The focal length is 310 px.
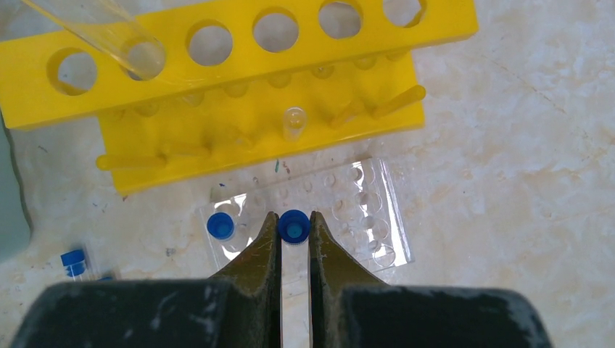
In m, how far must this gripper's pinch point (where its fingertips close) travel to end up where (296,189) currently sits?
0.093

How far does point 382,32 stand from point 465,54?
13.4 centimetres

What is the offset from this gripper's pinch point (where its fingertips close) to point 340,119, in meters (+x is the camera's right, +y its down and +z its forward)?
(0.024, -0.055, 0.046)

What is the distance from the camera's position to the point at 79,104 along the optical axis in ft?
0.469

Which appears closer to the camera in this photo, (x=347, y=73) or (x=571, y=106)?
(x=347, y=73)

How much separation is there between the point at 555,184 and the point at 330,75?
0.673 ft

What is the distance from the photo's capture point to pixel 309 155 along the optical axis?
0.241 metres

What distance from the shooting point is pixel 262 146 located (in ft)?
0.741

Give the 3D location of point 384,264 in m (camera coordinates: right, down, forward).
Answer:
(0.061, 0.070, 0.247)

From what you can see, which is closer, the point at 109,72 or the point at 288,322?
the point at 109,72

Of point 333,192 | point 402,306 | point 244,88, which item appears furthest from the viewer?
point 333,192

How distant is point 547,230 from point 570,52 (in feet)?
0.481

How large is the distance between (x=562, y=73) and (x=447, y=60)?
0.098m

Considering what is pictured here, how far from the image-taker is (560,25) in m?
0.251

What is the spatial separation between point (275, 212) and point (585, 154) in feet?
0.848

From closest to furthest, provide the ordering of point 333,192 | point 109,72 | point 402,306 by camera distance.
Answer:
point 402,306 → point 109,72 → point 333,192

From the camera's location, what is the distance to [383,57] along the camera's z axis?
228mm

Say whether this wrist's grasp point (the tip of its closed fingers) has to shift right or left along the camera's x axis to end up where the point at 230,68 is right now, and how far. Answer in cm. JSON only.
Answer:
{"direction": "left", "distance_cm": 3.2}

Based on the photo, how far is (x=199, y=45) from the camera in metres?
0.232

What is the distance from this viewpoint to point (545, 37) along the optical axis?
0.250 m

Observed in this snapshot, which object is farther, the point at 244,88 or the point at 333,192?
the point at 333,192

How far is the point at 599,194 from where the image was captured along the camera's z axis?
25.7 cm

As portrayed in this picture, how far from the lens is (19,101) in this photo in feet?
0.463

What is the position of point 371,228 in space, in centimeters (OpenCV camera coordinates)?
(5.0, 4.1, 24.6)

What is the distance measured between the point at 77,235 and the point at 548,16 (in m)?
0.406

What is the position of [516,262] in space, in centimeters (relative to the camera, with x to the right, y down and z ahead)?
(17.1, 7.1, 25.4)

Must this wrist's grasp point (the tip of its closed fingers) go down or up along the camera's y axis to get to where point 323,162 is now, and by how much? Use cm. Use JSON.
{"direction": "up", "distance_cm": 3.1}
